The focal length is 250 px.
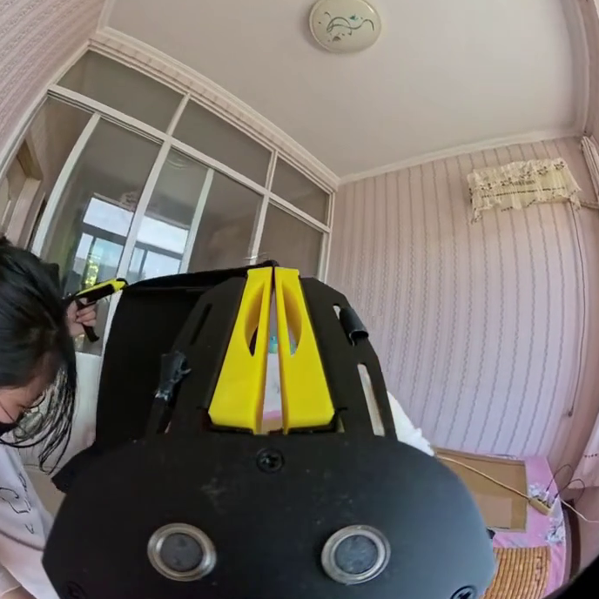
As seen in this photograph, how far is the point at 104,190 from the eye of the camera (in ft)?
3.29

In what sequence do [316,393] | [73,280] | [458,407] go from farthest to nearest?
[458,407] > [73,280] > [316,393]

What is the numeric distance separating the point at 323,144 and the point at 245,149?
0.73 m

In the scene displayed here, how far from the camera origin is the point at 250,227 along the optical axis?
1.83m

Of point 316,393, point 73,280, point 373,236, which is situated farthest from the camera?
point 373,236

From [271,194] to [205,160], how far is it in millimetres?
623

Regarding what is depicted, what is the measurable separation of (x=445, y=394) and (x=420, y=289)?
76.6 centimetres

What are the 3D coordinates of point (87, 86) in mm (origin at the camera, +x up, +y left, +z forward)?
(1240, 1228, 719)

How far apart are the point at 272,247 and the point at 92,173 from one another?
4.814 ft

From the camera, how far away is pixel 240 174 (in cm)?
165.2

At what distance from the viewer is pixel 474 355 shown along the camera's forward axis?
4.589 ft

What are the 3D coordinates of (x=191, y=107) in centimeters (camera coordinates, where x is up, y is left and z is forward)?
(131.1, 71.7, 124.3)

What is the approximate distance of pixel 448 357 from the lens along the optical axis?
4.974 feet

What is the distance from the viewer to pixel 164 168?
48.90 inches

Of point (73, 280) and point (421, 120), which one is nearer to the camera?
point (73, 280)

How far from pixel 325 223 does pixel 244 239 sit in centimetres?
98.6

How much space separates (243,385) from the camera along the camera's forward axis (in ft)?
0.22

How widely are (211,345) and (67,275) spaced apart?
1503mm

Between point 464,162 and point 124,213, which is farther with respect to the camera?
point 464,162

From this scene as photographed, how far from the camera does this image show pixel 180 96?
45.76 inches

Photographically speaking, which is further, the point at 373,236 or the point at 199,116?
the point at 373,236

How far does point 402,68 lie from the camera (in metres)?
1.00

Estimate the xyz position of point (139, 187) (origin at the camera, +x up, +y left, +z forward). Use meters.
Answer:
(0.649, 0.938, 1.149)
